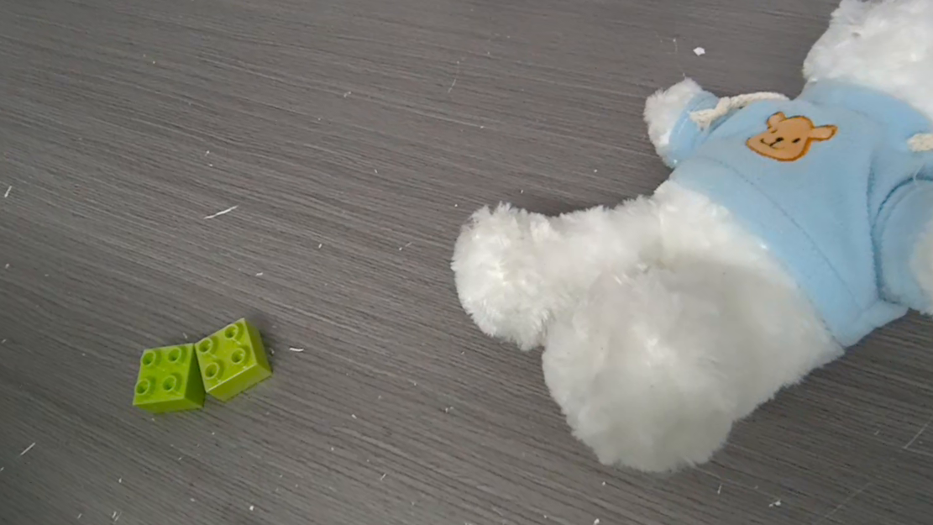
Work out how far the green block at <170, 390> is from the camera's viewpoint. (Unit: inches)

About 12.6 in.

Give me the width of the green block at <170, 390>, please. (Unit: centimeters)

About 3.6 cm.

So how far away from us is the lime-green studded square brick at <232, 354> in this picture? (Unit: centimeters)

About 32.4 cm.

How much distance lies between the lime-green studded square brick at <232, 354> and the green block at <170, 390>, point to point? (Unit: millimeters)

About 38 mm.

